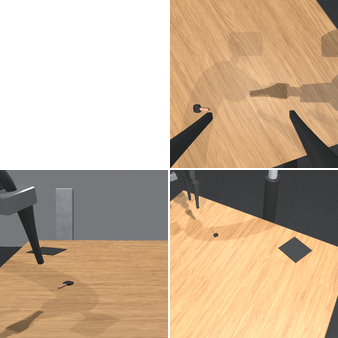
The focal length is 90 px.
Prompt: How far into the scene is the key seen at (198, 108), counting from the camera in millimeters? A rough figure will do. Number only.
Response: 255

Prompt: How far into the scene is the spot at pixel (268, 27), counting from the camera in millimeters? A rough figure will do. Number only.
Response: 181

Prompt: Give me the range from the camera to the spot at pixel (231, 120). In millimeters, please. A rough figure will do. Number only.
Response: 226

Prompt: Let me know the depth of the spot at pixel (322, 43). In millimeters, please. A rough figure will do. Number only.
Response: 148

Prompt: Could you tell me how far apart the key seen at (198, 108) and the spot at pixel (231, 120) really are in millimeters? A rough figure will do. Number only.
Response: 93

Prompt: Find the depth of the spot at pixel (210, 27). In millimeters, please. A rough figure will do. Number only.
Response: 230

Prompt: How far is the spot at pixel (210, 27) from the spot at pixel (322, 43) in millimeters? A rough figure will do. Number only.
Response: 239

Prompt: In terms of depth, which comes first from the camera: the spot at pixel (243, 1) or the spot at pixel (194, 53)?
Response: spot at pixel (243, 1)

